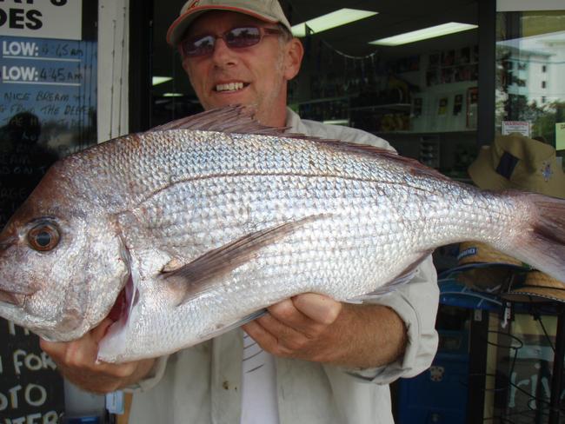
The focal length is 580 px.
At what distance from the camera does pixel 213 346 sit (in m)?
1.57

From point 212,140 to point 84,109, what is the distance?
81.1 inches

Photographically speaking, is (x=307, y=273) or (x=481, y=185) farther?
(x=481, y=185)

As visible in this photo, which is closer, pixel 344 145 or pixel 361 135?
pixel 344 145

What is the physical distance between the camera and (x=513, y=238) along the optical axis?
1381mm

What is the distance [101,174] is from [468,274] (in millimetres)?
2258

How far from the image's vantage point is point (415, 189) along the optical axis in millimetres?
1340

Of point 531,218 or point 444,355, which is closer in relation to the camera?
point 531,218

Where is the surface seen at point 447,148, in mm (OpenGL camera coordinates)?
(1573, 610, -5570)

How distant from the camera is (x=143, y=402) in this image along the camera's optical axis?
1.73m

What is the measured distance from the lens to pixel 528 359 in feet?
10.9

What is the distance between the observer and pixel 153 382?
4.89 ft

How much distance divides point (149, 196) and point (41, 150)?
214 centimetres

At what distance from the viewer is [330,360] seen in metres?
1.34

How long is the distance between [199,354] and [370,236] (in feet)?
2.08

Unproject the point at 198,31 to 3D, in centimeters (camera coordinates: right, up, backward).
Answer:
(-26, 55, -178)

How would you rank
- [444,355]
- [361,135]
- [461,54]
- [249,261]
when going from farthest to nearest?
[461,54]
[444,355]
[361,135]
[249,261]

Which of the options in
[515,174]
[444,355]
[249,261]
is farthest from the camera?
[444,355]

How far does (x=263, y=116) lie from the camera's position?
1761mm

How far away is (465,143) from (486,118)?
1.74 m

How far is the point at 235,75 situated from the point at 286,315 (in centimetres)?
80

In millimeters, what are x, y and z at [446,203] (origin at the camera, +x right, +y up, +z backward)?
(379, 19, -1349)

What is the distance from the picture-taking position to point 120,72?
3.15 m
